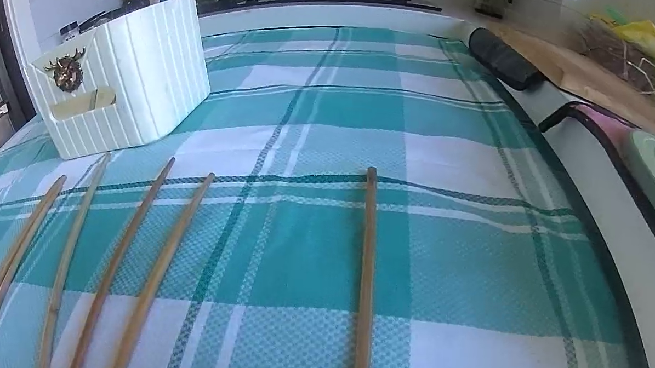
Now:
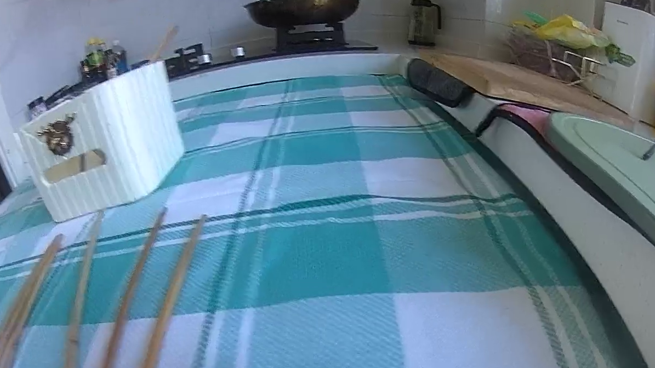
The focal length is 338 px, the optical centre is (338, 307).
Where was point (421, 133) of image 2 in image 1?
[477, 112]
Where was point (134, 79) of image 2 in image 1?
[156, 15]
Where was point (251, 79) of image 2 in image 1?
[299, 21]
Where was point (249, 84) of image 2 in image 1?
[296, 26]
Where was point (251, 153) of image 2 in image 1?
[281, 104]
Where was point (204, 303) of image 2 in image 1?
[192, 288]
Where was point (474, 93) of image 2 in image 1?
[545, 81]
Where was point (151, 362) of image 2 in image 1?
[125, 352]
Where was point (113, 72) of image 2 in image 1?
[155, 0]
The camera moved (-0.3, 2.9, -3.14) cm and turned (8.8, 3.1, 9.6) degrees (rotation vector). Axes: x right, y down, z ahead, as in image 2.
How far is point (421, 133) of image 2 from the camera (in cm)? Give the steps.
In image 1: (477, 112)
Lens distortion: too large to triangulate
Estimated depth ≈ 32.8 cm
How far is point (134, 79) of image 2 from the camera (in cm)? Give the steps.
In image 1: (156, 15)
Lens distortion: too large to triangulate
Estimated depth ≈ 21.2 cm
